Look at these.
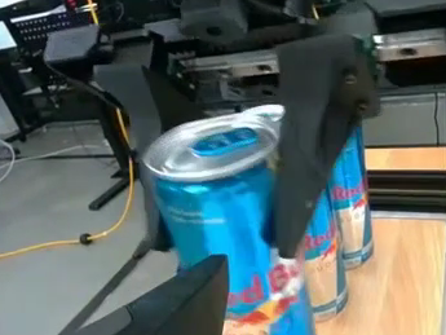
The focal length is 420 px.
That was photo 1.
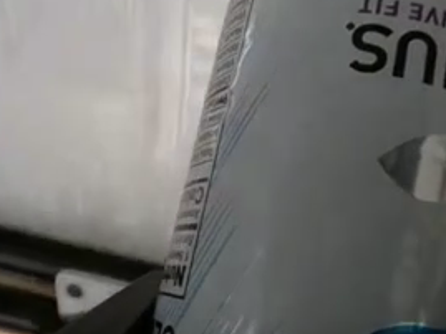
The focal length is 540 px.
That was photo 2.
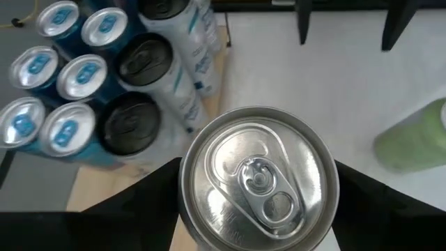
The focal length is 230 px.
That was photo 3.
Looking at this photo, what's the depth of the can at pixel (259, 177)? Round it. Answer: approximately 8 cm
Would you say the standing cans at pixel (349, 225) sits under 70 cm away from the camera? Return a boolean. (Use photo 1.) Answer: true
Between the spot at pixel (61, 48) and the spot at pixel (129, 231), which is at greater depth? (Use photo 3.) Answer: the spot at pixel (61, 48)
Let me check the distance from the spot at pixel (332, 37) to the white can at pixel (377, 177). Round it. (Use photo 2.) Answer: approximately 2 cm
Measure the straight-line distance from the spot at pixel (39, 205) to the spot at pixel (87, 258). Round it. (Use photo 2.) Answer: approximately 4 cm
